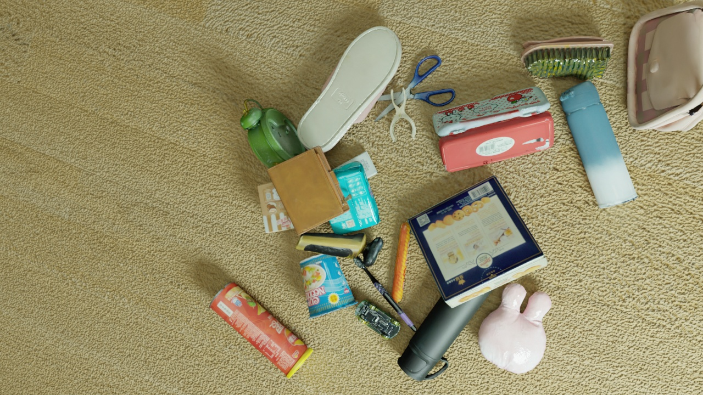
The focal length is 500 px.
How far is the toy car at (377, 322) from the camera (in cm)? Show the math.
Edge pixels: (357, 305), (397, 334)
Real size parallel to the image plane ≈ 9.5 cm
Apparent size = √((397 − 357)² + (334 − 305)²) = 49 px
Depth = focal length × real size / apparent size = 500 × 9.5 / 49 = 96.9 cm
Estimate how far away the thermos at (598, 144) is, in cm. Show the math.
Edge pixels: (574, 86), (619, 204)
Real size parallel to the image plane ≈ 22.0 cm
Apparent size = √((619 − 574)² + (204 − 86)²) = 126 px
Depth = focal length × real size / apparent size = 500 × 22.0 / 126 = 87.3 cm
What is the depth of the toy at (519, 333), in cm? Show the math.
Edge pixels: (540, 291), (512, 372)
Real size parallel to the image plane ≈ 15.6 cm
Apparent size = √((540 − 512)² + (372 − 291)²) = 86 px
Depth = focal length × real size / apparent size = 500 × 15.6 / 86 = 90.7 cm
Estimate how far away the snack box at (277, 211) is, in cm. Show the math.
Edge pixels: (270, 182), (279, 231)
Real size parallel to the image plane ≈ 9.5 cm
Apparent size = √((279 − 270)² + (231 − 182)²) = 50 px
Depth = focal length × real size / apparent size = 500 × 9.5 / 50 = 95.0 cm
